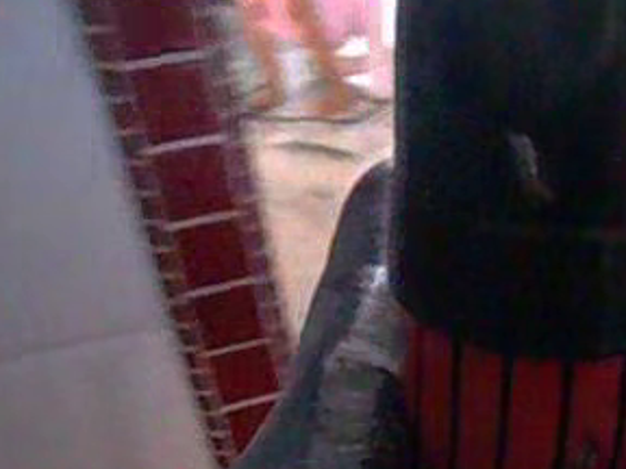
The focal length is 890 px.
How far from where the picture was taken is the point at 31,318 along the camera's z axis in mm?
559

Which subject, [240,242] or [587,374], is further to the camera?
[240,242]

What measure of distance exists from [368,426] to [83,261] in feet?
1.634

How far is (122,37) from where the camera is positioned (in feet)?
1.579

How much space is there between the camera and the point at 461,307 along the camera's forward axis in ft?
0.199

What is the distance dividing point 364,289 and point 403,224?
16 mm

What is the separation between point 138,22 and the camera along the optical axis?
1.571ft

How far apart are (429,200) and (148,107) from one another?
1.493 feet

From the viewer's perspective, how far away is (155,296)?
0.563 metres

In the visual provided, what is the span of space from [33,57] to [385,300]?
17.37 inches

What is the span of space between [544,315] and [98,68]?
17.94 inches

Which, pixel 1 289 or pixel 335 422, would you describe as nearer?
pixel 335 422

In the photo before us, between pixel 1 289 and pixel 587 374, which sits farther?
pixel 1 289

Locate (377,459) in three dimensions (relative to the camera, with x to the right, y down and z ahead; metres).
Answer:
(0.005, 0.016, 0.063)

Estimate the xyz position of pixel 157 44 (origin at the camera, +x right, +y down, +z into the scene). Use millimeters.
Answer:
(-79, -99, 486)

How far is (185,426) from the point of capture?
24.34 inches

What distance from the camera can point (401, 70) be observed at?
63 millimetres

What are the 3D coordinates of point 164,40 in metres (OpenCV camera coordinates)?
(-0.076, -0.101, 0.485)

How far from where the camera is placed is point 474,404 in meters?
0.062

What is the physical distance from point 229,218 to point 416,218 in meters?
0.482

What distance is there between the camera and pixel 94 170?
0.516 metres
